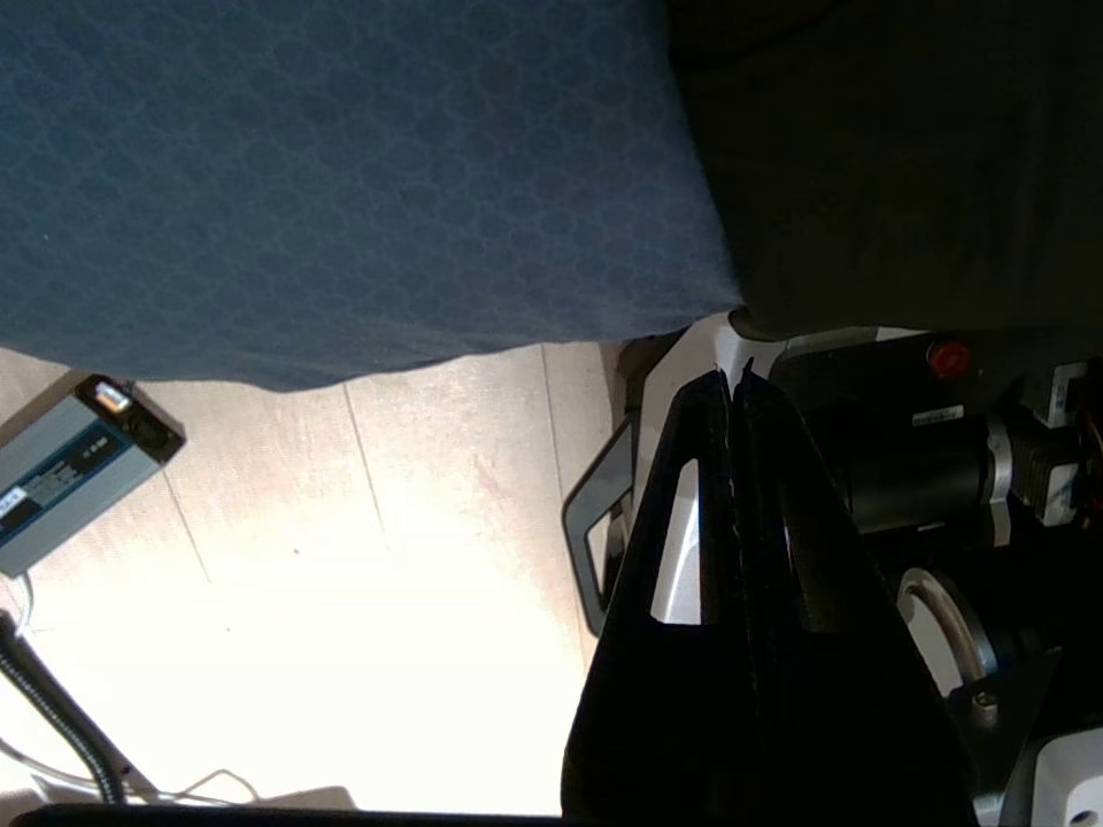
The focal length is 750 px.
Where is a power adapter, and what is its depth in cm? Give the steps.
Pixel: (55, 477)
Edges: (18, 428), (89, 523)
Span in the image = √((89 − 18)² + (523 − 428)²) = 119 px
Real span ≈ 10.9 cm
Depth = focal length × real span ÷ span in the image = 750 × 10.9 ÷ 119 = 68.7 cm
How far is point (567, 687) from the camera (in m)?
0.98
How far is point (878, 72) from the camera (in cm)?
13.2
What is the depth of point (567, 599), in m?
0.90
